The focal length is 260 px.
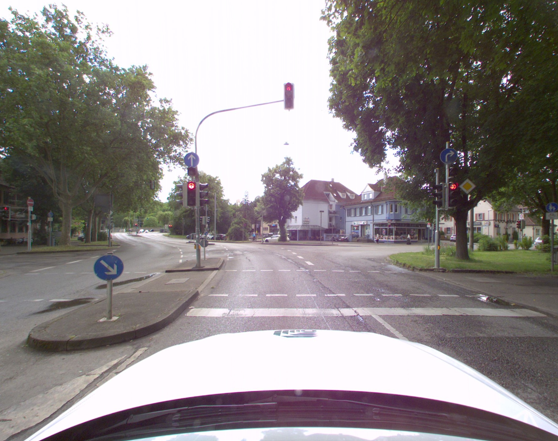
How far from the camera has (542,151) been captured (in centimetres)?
857

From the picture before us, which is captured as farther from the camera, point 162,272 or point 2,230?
point 2,230

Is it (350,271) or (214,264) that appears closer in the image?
(350,271)

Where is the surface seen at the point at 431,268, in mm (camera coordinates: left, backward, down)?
(-6075, -10081, 1866)

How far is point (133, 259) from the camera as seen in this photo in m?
16.1

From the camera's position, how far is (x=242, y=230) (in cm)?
4387

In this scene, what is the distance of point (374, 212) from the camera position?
46506 millimetres

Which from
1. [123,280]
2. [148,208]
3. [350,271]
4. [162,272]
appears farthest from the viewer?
[148,208]

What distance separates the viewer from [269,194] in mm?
36079

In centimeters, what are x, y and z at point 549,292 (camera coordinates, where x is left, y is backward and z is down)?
(-683, -624, 180)

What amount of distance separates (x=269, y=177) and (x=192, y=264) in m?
26.2

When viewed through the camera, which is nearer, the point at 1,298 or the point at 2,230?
the point at 1,298

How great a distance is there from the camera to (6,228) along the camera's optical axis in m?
31.1

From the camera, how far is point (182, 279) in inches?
326

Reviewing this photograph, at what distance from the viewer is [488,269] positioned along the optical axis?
10064mm

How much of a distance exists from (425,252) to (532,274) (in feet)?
32.0

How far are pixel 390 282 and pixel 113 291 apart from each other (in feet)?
26.0

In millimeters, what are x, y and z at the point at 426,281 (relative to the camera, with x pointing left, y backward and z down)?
(-4691, -8046, 1891)

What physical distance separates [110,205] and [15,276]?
19.0 metres

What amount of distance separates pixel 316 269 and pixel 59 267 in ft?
39.7

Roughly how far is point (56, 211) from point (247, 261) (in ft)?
89.7

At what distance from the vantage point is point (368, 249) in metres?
25.0

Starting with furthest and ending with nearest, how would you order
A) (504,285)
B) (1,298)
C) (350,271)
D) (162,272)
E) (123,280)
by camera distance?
1. (162,272)
2. (350,271)
3. (123,280)
4. (504,285)
5. (1,298)
